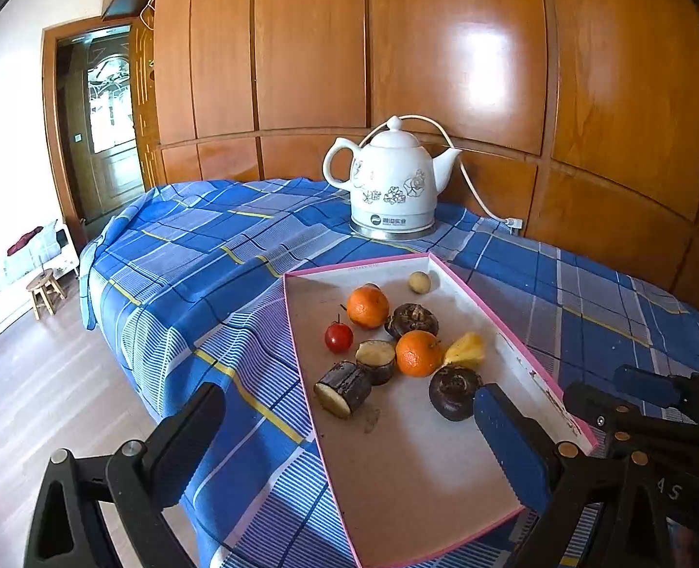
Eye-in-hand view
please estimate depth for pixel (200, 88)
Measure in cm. 81 centimeters
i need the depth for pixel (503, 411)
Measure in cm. 8 centimeters
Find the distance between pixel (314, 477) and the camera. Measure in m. 0.18 meters
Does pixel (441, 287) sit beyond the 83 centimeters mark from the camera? No
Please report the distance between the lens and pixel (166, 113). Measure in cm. 98 centimeters
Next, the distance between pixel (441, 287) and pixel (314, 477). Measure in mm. 256 millimeters
